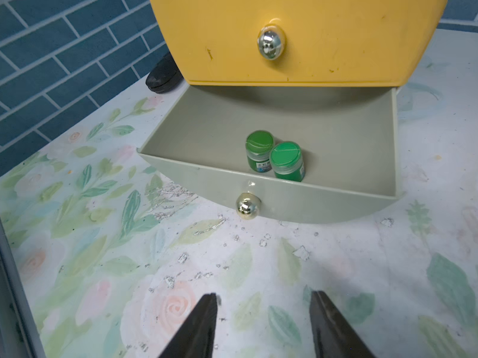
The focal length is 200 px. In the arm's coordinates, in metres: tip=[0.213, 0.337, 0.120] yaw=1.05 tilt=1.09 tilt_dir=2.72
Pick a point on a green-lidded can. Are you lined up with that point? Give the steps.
Green-lidded can: at (286, 158)
Where the gripper would land if it went straight down: (281, 319)
Gap right in the picture ≈ 0.018 m
Gap up in the picture ≈ 0.127 m
Picture right, in the arm's axes = (cos(yaw), sin(yaw)) = (cos(1.05), sin(1.05)) = (0.498, 0.867)
Picture up, in the arm's axes = (-sin(yaw), cos(yaw)) = (-0.867, 0.498)
Move = gap right × picture right + gap up × picture up = 0.018 × (0.498, 0.867) + 0.127 × (-0.867, 0.498) = (-0.101, 0.079) m
New position = tip + move = (0.213, 0.337) + (-0.101, 0.079) = (0.112, 0.416) m
Length of the move = √((-0.101)² + 0.079²) = 0.128 m
Lined up (within 0.02 m)? 0.128 ≥ 0.02, so no
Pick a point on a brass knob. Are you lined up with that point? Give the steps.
Brass knob: at (248, 203)
Where the gripper would land if it went straight down: (281, 319)
Gap right in the picture ≈ -0.017 m
Gap up in the picture ≈ 0.077 m
Picture right, in the arm's axes = (cos(yaw), sin(yaw)) = (cos(1.05), sin(1.05)) = (0.498, 0.867)
Picture up, in the arm's axes = (-sin(yaw), cos(yaw)) = (-0.867, 0.498)
Move = gap right × picture right + gap up × picture up = -0.017 × (0.498, 0.867) + 0.077 × (-0.867, 0.498) = (-0.075, 0.024) m
New position = tip + move = (0.213, 0.337) + (-0.075, 0.024) = (0.138, 0.361) m
Length of the move = √((-0.075)² + 0.024²) = 0.079 m
Lined up (within 0.02 m)? 0.079 ≥ 0.02, so no
